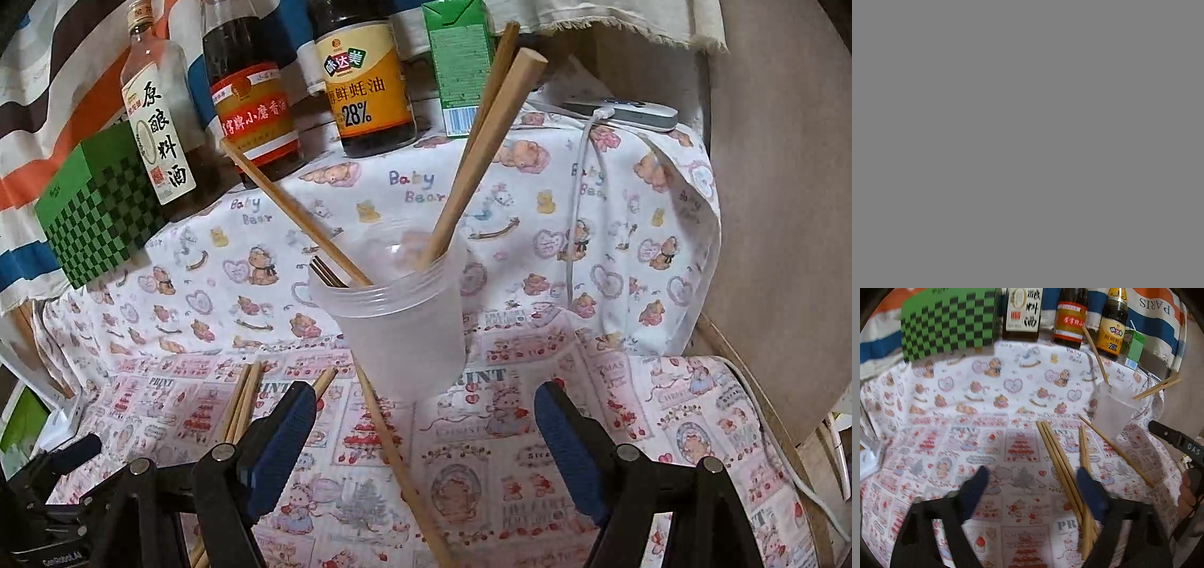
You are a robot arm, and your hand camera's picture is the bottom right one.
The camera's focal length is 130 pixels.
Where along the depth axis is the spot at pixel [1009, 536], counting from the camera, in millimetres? 110mm
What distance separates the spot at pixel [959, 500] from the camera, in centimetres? 6.4cm
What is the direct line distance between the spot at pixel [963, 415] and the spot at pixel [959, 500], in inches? 9.1in
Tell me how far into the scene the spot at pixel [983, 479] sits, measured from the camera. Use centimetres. 8.9cm
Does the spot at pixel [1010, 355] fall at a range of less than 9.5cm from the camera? no
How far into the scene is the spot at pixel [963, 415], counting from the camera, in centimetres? 25.6cm
